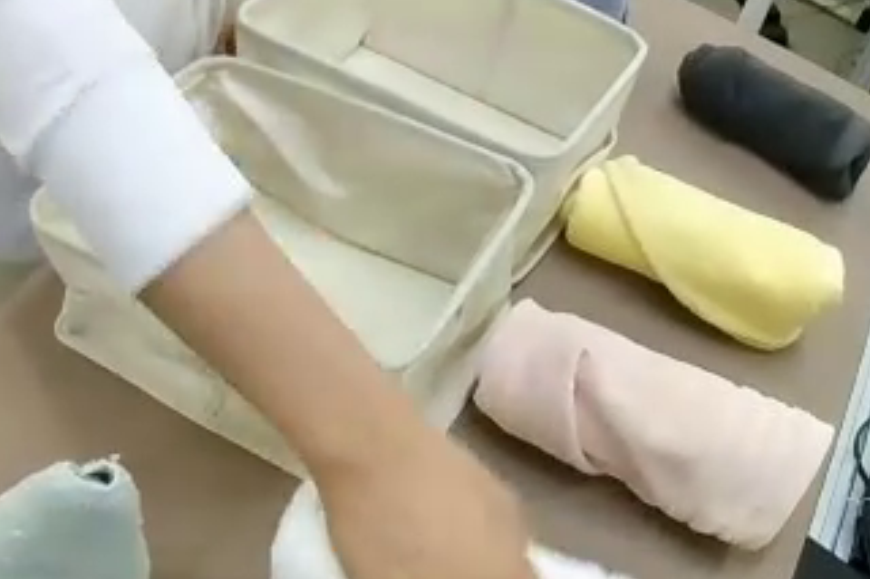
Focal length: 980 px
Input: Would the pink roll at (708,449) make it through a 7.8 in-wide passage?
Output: Yes
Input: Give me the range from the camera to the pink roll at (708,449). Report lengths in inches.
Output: 25 in
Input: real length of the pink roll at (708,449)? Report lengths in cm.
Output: 23 cm
